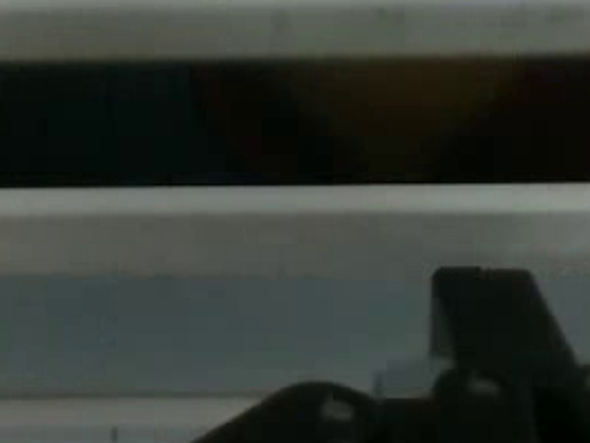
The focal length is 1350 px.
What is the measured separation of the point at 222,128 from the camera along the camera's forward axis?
418mm

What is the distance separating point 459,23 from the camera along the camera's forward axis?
189mm

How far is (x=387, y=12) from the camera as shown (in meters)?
0.188

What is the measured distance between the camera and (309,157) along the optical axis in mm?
419

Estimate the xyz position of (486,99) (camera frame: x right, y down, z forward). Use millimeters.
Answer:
(59, -38, 416)

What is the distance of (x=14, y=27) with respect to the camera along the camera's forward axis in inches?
7.56

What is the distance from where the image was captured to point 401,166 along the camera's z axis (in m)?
0.419

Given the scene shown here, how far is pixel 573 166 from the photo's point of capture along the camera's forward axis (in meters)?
0.406

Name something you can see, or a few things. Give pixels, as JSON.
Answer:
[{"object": "pale horizontal bar", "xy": [215, 231]}]

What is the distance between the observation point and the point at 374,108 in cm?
41.4
